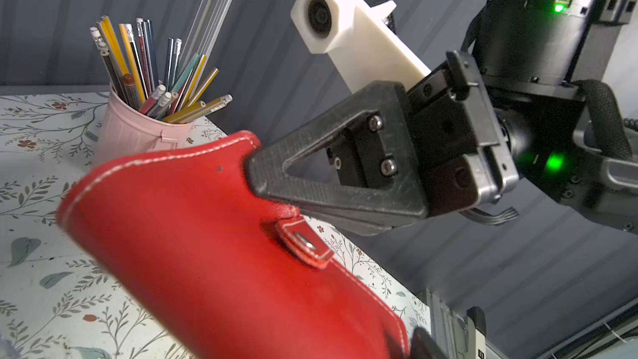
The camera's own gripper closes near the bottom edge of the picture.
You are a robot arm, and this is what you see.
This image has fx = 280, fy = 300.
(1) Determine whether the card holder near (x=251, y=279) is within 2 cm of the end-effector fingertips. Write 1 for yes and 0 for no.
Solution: 0
